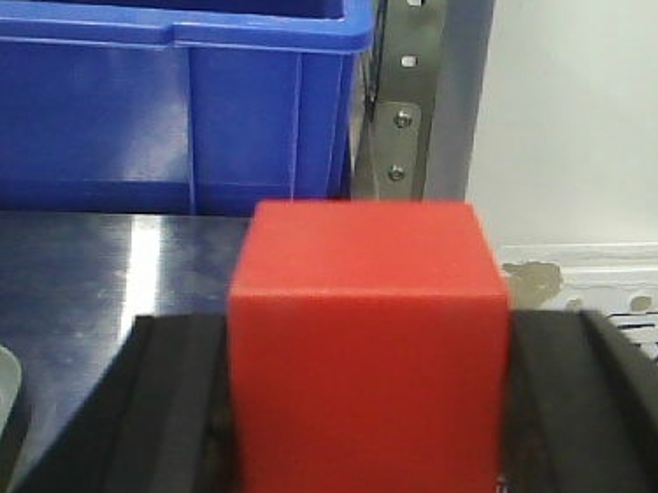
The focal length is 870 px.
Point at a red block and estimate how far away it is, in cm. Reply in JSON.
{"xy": [371, 306], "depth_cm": 9.7}
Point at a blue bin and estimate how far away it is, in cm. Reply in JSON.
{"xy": [176, 78], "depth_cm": 51.5}
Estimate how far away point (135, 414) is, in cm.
9.1
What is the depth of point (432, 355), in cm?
10.1
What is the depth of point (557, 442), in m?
0.086
